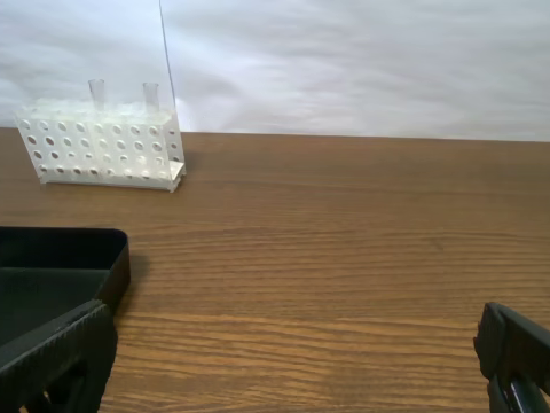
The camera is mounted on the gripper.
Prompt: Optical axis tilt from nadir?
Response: Approximately 56 deg.

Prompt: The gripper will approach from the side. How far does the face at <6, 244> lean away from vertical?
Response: Approximately 8 deg.

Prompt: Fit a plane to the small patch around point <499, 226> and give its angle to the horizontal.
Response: Approximately 0 deg.

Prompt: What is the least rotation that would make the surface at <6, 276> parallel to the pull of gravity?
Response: Approximately 85 deg.

